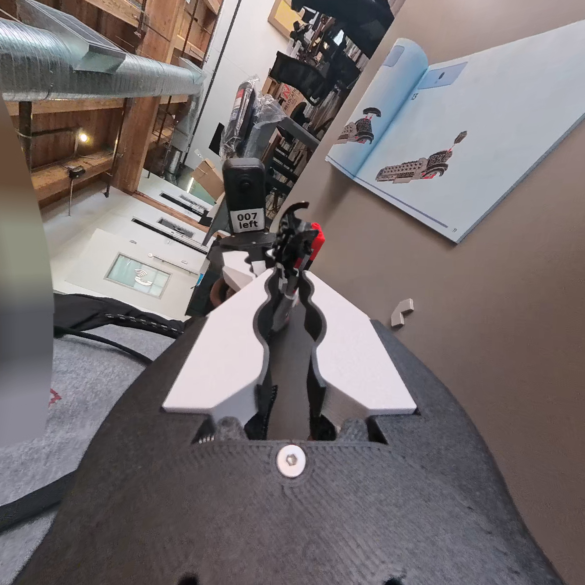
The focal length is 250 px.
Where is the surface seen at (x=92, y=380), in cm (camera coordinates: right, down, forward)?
(-18.7, 8.3, 23.0)

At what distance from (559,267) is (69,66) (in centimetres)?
347.2

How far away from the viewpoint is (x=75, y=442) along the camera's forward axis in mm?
188

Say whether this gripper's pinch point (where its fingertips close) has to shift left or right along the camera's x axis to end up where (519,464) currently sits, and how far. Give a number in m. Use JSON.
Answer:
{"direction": "right", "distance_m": 0.088}

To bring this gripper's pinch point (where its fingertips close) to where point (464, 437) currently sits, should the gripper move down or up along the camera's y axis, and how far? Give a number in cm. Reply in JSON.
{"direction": "down", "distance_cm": 5.0}

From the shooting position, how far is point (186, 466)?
4.9 centimetres

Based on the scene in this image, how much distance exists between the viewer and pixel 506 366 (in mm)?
108

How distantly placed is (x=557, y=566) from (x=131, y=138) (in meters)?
6.704

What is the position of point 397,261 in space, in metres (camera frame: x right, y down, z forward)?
(0.082, -0.024, 0.191)

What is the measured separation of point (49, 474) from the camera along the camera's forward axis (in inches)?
6.64

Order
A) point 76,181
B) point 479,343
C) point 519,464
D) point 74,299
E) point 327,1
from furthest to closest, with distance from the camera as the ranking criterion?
point 76,181 → point 327,1 → point 74,299 → point 479,343 → point 519,464

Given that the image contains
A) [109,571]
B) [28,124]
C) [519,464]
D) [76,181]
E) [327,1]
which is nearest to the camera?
[109,571]

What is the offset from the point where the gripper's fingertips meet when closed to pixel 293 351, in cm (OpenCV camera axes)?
(0.3, 8.1, 12.3)

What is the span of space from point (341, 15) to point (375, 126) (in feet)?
3.962

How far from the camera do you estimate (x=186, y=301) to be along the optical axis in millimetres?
4401

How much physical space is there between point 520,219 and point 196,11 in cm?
772.3

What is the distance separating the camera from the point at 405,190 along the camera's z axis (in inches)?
8.35

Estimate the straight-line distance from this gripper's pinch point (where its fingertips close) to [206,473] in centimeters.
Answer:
11.7

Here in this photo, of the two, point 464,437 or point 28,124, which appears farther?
point 28,124

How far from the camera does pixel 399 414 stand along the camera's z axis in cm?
6.4

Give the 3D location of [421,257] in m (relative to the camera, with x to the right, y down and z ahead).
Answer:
(0.090, -0.024, 0.172)

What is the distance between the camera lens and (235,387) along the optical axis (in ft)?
0.224

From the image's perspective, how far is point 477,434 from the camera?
60mm

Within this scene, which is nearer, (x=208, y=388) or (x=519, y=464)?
(x=208, y=388)

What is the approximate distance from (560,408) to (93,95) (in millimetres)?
3920

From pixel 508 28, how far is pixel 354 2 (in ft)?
3.660

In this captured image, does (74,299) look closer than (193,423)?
No
